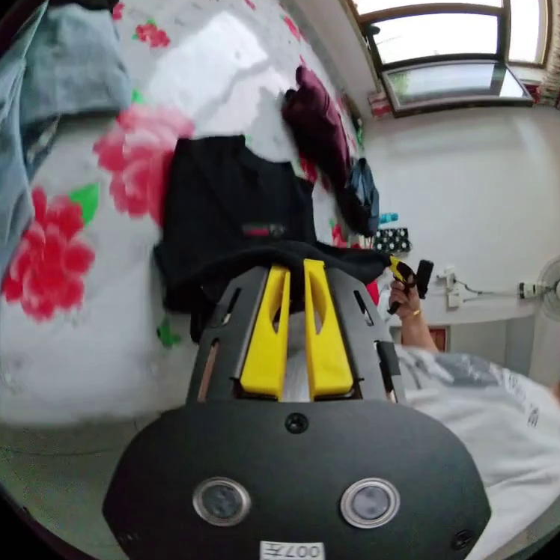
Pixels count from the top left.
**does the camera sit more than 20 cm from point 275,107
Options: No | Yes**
Yes

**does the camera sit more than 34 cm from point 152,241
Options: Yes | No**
No

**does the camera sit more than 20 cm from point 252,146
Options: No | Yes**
Yes

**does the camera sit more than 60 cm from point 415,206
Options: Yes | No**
Yes

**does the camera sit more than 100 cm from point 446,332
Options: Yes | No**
Yes

